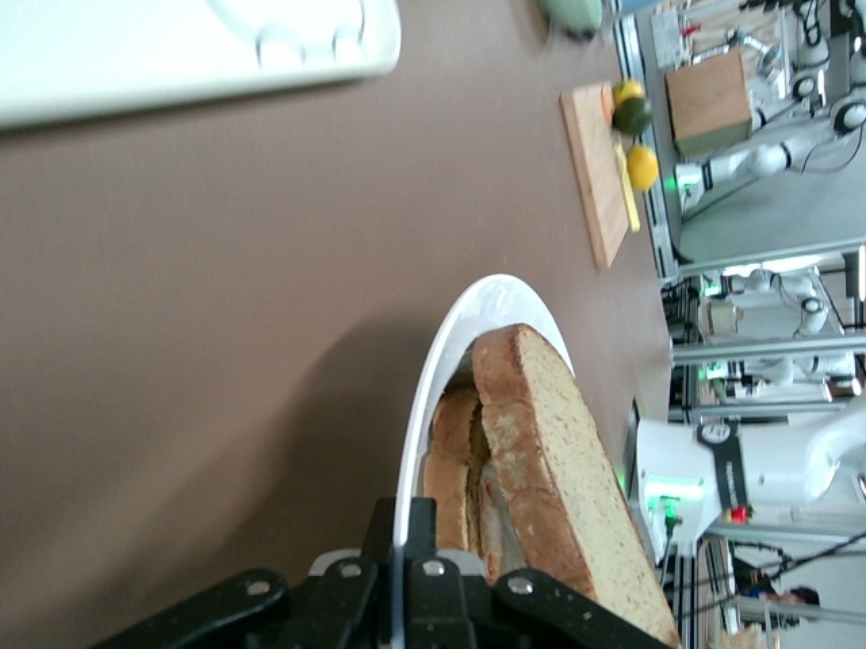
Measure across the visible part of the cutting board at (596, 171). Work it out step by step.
Real size ≈ 25.4 cm
Edges: (584, 87), (610, 266)
Size in the image = √((610 - 584)² + (266 - 87)²) = 181 px
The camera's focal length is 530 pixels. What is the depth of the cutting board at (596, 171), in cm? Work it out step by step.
Depth = focal length × real size / size in the image = 530 × 25.4 / 181 = 74.4 cm
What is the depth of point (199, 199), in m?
0.184
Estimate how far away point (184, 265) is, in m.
0.176
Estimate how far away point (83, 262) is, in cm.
14.8
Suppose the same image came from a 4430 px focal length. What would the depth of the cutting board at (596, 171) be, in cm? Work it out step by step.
Depth = focal length × real size / size in the image = 4430 × 25.4 / 181 = 621.7 cm
